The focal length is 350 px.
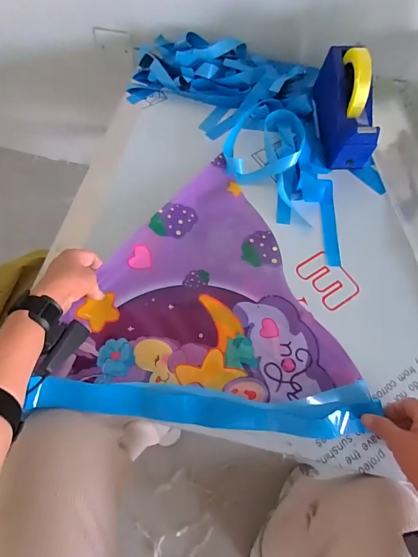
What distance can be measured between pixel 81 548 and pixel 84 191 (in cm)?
51.3

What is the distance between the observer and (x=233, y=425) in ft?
1.504

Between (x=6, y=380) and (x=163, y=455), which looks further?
(x=163, y=455)

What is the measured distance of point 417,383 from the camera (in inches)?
19.20

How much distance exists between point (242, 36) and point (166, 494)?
3.943 ft

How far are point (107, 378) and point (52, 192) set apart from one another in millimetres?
1043

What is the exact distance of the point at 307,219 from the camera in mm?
604

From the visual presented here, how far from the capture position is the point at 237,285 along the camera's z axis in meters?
0.550

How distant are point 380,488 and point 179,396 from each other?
10.83 inches

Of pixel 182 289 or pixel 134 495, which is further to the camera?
pixel 134 495

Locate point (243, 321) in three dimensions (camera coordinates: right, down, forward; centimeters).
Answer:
(5.3, 6.5, 52.6)

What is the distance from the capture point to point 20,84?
146.8 centimetres

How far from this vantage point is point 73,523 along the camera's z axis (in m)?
0.378

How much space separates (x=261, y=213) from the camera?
2.008 feet

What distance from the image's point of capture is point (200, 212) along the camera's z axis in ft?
1.975

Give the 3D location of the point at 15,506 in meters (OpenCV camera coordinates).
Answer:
(-0.215, 0.253, 0.383)

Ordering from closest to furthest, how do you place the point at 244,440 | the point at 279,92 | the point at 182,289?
1. the point at 244,440
2. the point at 182,289
3. the point at 279,92

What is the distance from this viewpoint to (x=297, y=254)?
575 millimetres

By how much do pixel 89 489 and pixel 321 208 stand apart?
545mm

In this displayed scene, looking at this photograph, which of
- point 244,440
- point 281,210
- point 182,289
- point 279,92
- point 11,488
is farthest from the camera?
point 279,92

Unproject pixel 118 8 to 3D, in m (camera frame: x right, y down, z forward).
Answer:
(-0.377, -1.117, 1.430)

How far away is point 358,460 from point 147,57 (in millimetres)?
848

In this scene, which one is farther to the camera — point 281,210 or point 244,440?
point 281,210
